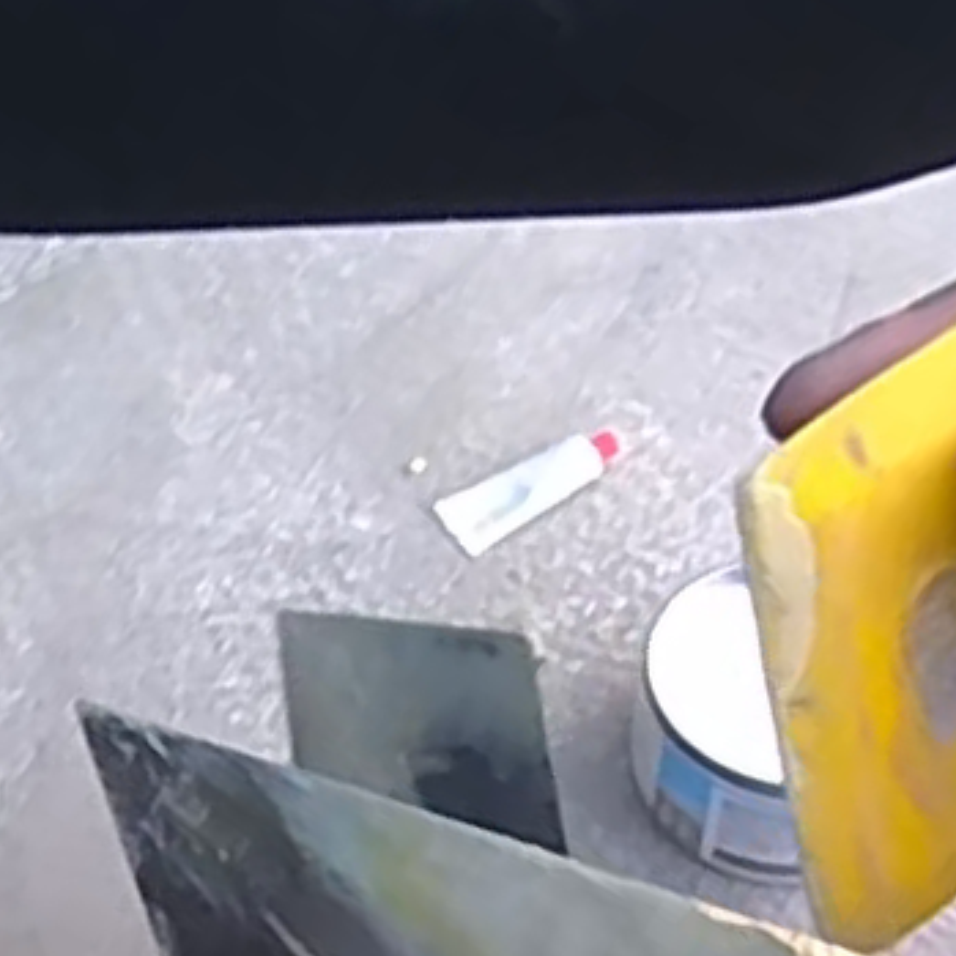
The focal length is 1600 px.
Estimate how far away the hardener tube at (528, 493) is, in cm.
104.1
